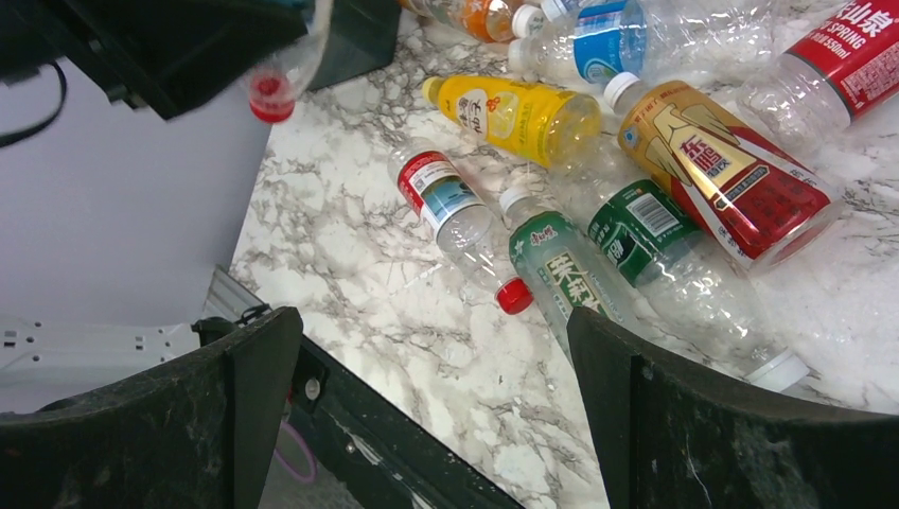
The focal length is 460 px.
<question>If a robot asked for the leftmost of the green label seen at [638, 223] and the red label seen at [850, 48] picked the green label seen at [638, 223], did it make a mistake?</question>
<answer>No</answer>
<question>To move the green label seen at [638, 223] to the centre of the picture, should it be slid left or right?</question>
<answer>Left</answer>
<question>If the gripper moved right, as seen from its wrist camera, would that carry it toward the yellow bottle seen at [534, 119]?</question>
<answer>Yes</answer>
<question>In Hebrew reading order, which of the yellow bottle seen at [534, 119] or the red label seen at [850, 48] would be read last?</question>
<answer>The yellow bottle</answer>
